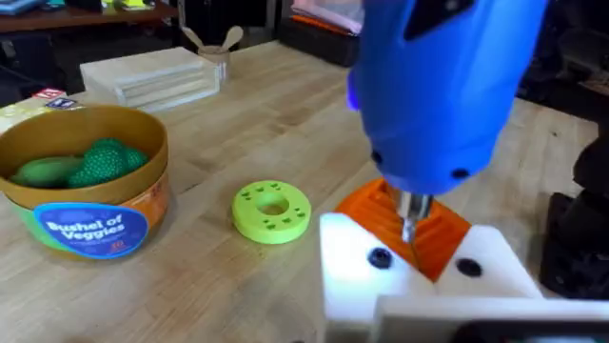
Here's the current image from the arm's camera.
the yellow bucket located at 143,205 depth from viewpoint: 306 millimeters
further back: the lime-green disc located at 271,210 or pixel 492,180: pixel 492,180
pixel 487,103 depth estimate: 77 millimeters
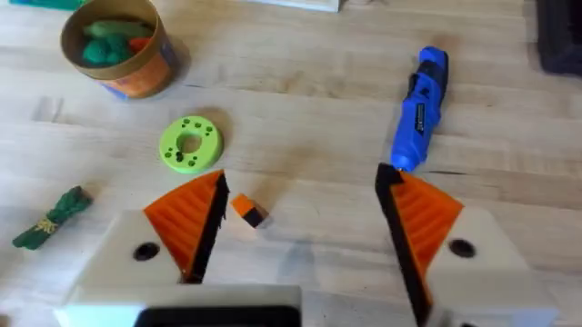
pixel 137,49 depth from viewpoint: 497 millimeters
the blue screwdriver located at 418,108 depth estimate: 470 millimeters
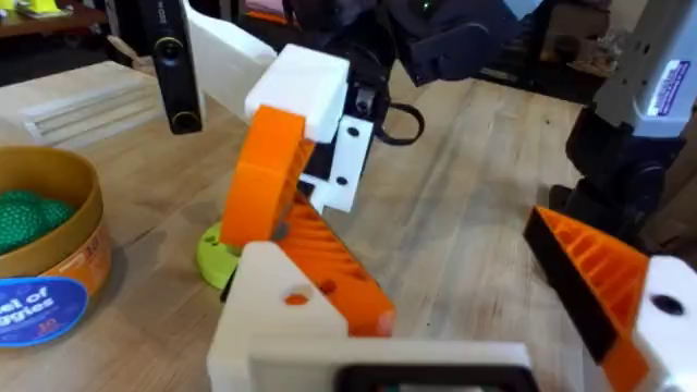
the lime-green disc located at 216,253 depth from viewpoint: 357 millimeters
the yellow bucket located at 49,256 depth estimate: 251 millimeters
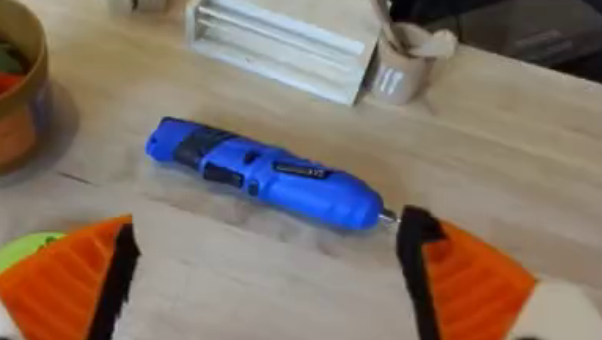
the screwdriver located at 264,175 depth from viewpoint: 473 millimeters
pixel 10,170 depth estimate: 476 millimeters
